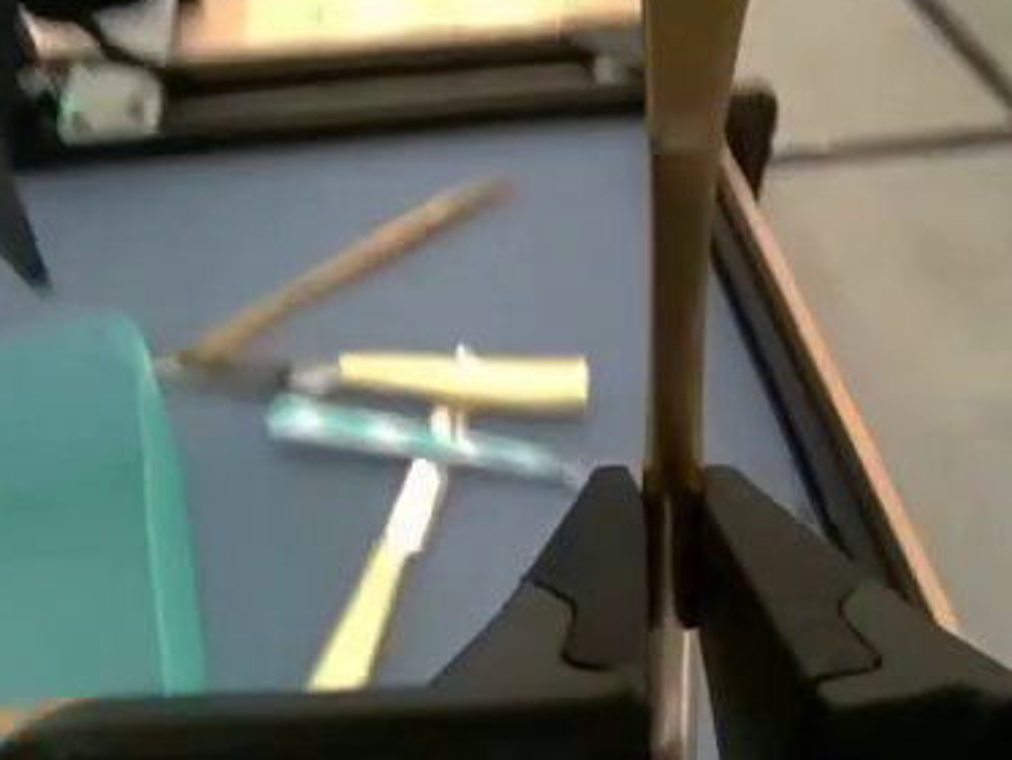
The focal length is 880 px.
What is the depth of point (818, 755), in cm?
6.4
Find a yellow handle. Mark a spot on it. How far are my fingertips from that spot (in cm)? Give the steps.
Where the fingertips would meet: pixel (668, 532), depth ≈ 10.9 cm
Yellow handle: pixel (473, 384), depth ≈ 39.2 cm
Forward = object depth - fingertip depth = 39.2 - 10.9 = 28.3 cm
Right of the fingertips ≈ -5.9 cm
Down from the fingertips ≈ -1.8 cm
Total distance = sqrt(forward^2 + right^2 + down^2) = sqrt(28.3^2 + (-5.9)^2 + (-1.8)^2) = 29.0 cm
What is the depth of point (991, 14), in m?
2.328
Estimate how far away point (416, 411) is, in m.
0.394
